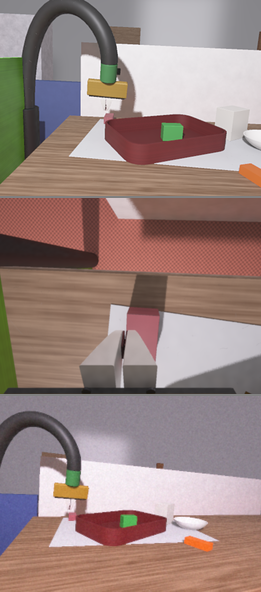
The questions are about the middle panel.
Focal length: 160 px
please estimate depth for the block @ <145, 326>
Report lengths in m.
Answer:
~0.150 meters.
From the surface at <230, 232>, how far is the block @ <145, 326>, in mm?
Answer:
~999 millimeters.
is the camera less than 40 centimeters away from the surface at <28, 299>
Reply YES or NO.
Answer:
YES.
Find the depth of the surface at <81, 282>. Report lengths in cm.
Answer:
~17.3 centimeters.
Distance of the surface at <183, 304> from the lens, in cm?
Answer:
~16.7 centimeters.
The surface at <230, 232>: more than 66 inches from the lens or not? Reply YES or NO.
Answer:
NO.
